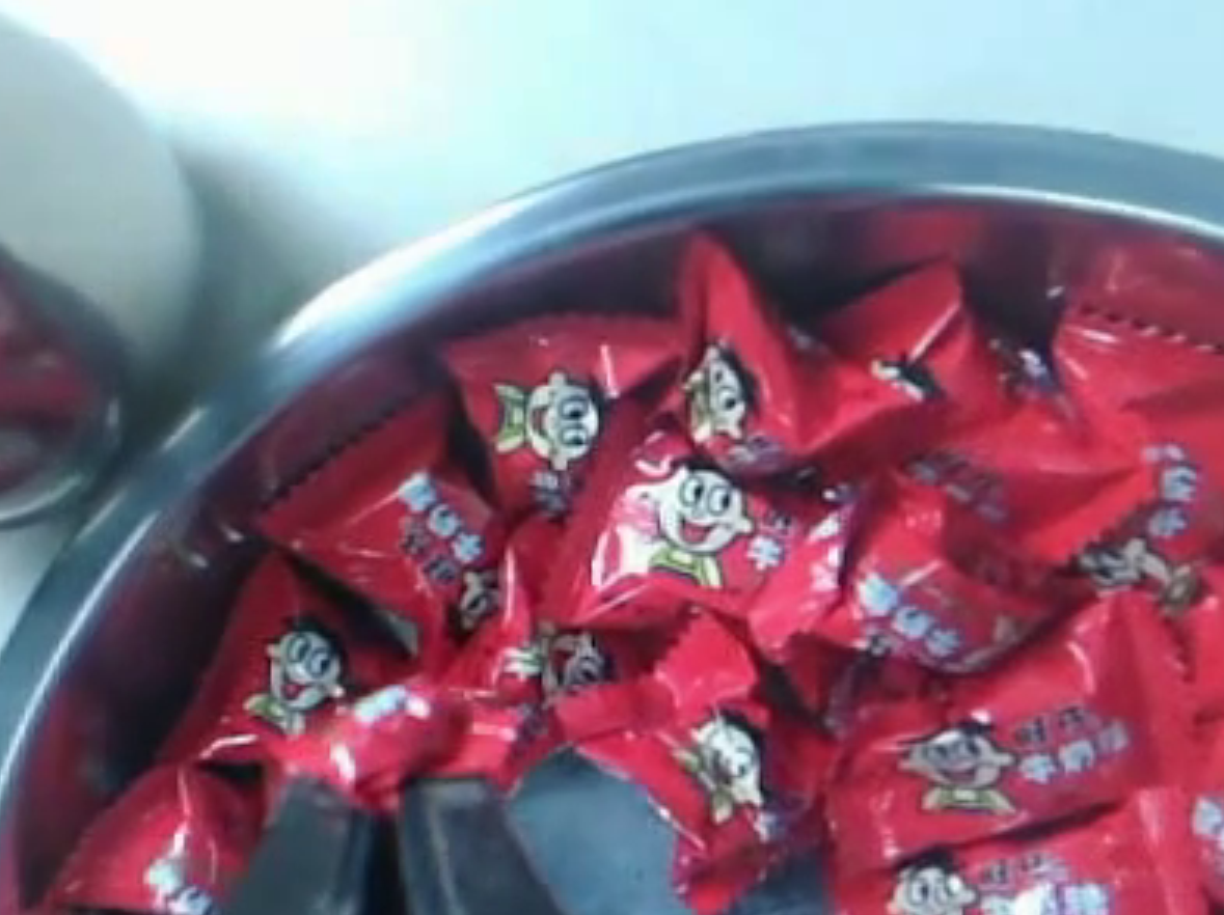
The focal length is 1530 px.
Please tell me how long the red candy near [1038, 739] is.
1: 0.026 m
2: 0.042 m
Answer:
2
